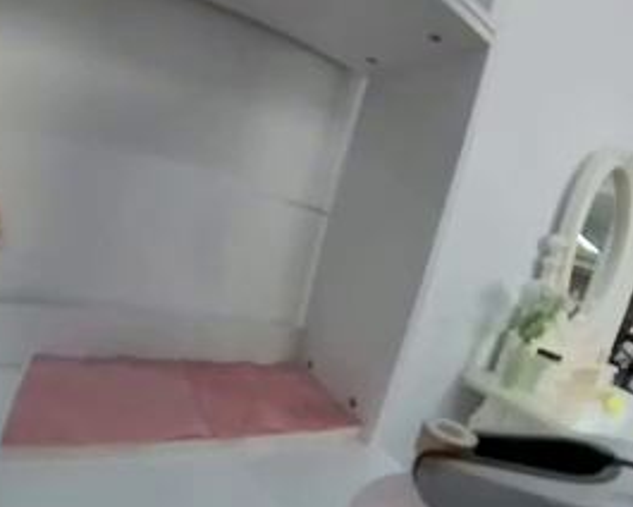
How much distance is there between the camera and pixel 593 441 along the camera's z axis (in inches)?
5.15

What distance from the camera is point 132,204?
470 millimetres

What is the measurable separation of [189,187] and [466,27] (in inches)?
15.81

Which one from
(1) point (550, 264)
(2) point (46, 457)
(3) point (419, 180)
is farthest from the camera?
(1) point (550, 264)

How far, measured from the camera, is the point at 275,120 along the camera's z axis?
1.810ft

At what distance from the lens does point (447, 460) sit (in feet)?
0.409

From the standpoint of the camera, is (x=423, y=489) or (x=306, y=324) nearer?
(x=423, y=489)

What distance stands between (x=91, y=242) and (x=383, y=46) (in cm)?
46.8

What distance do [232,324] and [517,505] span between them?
0.499m

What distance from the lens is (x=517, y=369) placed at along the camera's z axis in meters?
0.785

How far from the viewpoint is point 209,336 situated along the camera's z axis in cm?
53.4

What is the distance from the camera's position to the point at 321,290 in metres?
0.590

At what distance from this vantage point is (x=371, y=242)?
20.52 inches

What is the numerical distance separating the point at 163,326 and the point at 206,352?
78 millimetres

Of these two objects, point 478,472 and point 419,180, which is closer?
point 478,472

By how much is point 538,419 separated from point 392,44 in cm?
77.7

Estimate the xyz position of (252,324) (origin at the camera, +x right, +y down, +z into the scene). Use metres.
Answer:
(-0.104, 0.109, 0.568)

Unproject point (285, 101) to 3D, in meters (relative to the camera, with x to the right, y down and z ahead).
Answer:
(-0.048, -0.229, 0.554)

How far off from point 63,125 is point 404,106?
43.7 cm

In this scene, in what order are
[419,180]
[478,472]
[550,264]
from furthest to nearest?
[550,264] → [419,180] → [478,472]

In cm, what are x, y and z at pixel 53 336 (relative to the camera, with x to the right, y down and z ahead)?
(-35.2, 9.0, 42.4)

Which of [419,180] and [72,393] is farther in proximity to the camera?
[419,180]

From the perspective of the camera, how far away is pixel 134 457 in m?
0.308
